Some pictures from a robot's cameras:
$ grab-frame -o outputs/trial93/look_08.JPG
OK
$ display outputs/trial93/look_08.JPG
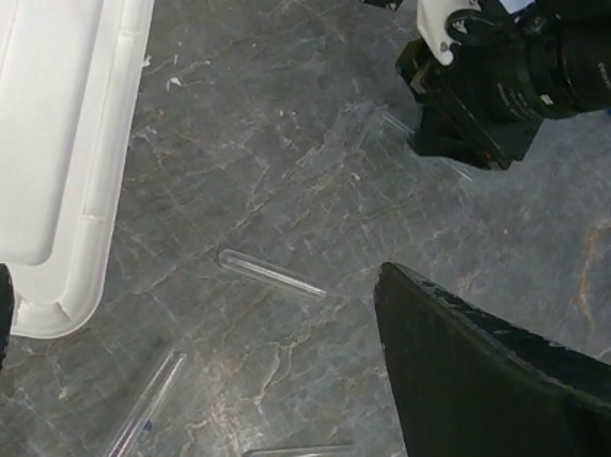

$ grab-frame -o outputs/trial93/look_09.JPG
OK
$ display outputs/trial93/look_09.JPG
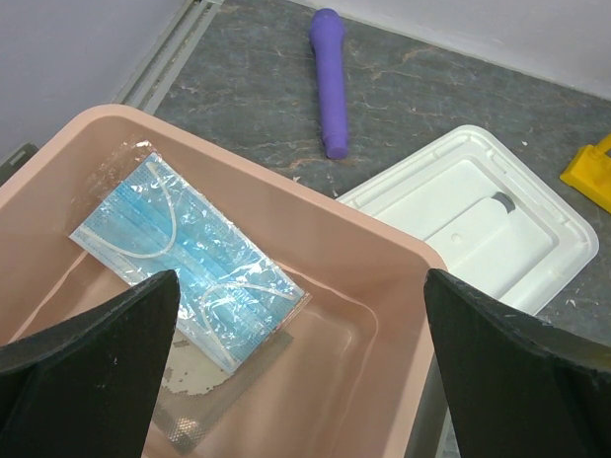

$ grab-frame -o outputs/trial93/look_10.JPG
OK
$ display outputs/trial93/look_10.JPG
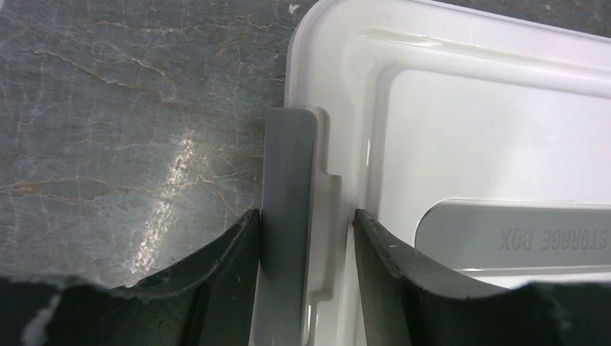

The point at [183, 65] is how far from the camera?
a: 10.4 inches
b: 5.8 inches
a

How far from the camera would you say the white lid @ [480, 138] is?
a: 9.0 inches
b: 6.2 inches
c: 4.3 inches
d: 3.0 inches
b

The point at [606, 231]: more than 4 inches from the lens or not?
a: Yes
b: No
a

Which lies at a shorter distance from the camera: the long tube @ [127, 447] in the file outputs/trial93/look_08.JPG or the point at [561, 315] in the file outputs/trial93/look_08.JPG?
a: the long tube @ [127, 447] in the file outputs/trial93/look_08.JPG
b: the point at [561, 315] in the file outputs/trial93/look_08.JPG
a

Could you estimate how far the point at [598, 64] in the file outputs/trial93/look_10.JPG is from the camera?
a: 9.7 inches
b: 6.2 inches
b

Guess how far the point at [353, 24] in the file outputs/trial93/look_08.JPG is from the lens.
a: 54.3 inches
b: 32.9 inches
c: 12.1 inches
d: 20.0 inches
d

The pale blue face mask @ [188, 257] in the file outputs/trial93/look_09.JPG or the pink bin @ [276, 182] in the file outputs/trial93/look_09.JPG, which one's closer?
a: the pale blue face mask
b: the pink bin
b

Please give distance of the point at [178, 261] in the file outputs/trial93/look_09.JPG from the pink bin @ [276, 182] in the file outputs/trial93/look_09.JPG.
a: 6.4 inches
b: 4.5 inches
b

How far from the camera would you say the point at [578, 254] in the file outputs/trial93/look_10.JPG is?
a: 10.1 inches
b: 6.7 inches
b

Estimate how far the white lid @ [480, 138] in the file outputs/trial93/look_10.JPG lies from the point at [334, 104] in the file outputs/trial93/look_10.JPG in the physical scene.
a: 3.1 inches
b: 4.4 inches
a

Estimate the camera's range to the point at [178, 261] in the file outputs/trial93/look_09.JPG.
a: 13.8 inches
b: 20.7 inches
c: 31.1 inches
a

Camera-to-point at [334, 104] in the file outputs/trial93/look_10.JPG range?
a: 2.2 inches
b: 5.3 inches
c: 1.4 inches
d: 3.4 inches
b

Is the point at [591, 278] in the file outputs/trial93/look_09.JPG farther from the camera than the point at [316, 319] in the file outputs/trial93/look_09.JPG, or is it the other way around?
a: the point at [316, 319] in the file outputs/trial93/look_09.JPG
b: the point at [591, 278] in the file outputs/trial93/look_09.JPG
b

